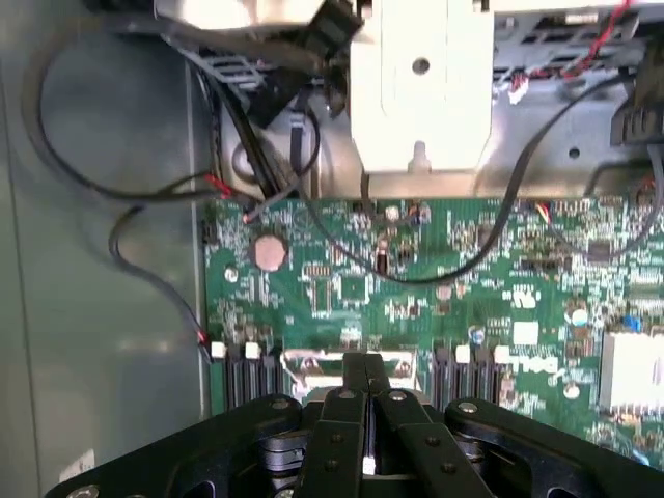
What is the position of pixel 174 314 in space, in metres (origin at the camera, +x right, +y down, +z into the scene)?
(-0.083, 0.033, 0.217)

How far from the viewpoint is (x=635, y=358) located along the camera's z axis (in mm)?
216

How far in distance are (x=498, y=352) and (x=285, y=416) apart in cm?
15.2

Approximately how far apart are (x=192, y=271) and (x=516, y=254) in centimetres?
18.4

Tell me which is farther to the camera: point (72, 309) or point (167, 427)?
point (167, 427)

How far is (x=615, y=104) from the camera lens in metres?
0.222

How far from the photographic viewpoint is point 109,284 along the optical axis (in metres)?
0.162

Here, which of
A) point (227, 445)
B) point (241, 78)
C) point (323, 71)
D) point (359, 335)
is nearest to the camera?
point (227, 445)

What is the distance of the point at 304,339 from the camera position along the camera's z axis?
0.803 ft

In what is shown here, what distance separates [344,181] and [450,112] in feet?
0.358

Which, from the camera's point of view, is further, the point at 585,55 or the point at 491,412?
the point at 585,55

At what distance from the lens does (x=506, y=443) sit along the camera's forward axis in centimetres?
9.2

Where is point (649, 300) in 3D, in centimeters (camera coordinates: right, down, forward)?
(17.3, 2.5, 21.9)

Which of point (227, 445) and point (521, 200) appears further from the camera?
point (521, 200)

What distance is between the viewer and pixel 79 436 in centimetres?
14.6

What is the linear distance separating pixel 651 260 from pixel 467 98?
15.7cm

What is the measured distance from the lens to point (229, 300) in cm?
24.8

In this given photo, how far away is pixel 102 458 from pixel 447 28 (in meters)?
0.204

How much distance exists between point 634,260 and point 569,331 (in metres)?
0.051

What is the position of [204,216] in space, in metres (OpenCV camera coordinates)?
(-0.075, -0.022, 0.241)

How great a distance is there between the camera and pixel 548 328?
0.227 m

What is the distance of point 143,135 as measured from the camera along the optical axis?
0.191 m

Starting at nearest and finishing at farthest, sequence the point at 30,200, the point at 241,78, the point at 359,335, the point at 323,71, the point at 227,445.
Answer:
the point at 227,445 < the point at 30,200 < the point at 323,71 < the point at 241,78 < the point at 359,335
